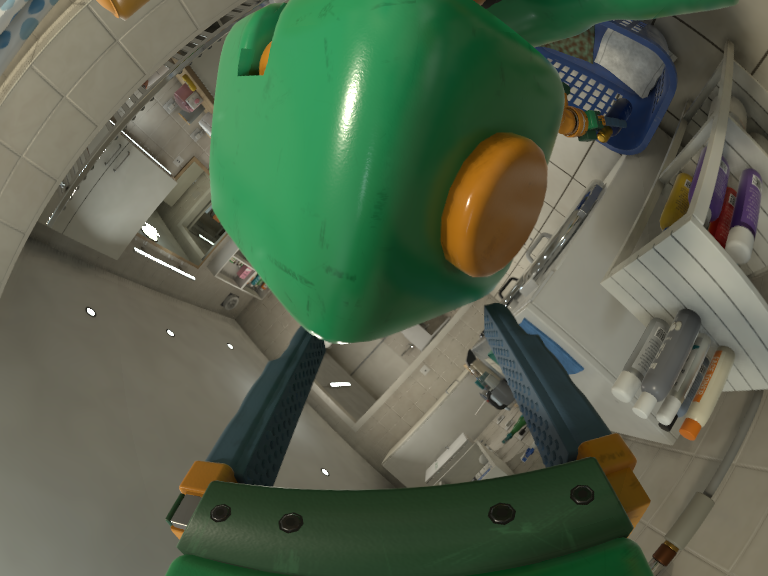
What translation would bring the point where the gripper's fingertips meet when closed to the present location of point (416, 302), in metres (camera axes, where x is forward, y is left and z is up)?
(-0.060, -0.001, 0.016)

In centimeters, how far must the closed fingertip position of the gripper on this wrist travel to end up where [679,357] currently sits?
47.5

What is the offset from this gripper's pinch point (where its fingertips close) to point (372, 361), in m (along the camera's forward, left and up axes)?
(6.928, 0.254, -1.542)

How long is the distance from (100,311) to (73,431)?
3.455 feet

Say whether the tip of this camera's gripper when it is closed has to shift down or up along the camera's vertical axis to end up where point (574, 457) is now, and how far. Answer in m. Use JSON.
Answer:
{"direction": "down", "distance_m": 0.021}

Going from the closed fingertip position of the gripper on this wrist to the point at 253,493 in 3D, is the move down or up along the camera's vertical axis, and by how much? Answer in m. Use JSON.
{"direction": "down", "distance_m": 0.021}

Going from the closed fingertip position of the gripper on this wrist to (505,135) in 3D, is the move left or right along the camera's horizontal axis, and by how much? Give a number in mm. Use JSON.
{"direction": "right", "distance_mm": 25}

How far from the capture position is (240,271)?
11.034 ft

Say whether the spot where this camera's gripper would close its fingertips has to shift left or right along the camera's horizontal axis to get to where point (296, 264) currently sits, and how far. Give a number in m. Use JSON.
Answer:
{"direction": "left", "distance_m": 0.035}

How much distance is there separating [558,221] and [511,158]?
190.6 cm

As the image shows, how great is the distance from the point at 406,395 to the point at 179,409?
92.64 inches

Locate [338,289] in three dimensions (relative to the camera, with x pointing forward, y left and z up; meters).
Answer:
(0.090, 0.012, 0.000)

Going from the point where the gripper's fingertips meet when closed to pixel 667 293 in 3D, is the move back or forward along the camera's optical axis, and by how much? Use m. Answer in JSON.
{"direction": "forward", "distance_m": 0.242}

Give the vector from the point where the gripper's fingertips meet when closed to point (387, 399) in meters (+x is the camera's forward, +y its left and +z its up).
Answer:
(3.306, -0.028, -1.164)

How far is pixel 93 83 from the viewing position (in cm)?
54.8

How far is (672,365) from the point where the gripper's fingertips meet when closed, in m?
0.46

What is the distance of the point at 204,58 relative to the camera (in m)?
1.25

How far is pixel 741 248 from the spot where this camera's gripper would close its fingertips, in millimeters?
555

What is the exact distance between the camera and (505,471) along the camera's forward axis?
4.012 ft

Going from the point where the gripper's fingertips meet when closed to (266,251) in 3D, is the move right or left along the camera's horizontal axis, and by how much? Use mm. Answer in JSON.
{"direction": "left", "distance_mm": 49}
